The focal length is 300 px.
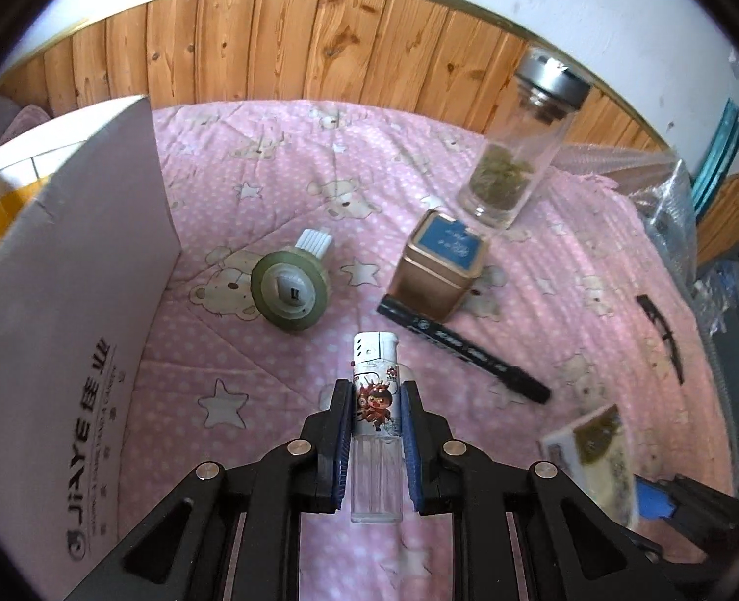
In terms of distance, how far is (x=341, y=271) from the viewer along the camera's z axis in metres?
0.21

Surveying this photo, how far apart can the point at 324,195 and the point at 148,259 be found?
16.1cm

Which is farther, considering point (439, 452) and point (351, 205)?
point (351, 205)

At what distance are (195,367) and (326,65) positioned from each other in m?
0.44

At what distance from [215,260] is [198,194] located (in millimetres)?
90

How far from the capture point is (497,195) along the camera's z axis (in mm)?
273

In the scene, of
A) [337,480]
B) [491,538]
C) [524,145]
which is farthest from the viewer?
[524,145]

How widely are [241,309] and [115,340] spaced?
0.271ft

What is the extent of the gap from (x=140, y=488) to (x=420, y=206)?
307 mm

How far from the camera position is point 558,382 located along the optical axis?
0.19 meters

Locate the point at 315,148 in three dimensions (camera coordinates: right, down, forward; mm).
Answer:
(-61, -170, 304)

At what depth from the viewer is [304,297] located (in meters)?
0.17

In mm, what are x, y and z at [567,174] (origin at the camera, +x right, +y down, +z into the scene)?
(404, -263, 486)

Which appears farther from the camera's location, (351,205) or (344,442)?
(351,205)

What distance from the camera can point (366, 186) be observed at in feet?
0.91

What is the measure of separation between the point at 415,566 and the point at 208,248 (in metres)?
0.24

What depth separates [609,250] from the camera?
345mm

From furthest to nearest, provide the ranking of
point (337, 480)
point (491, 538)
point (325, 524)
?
1. point (325, 524)
2. point (337, 480)
3. point (491, 538)

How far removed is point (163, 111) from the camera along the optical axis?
0.33 metres

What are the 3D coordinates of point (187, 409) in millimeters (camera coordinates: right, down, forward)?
(-99, 58, 135)

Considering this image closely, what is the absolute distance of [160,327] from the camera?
0.16 m

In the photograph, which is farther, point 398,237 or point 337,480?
point 398,237

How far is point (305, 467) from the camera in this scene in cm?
7.2
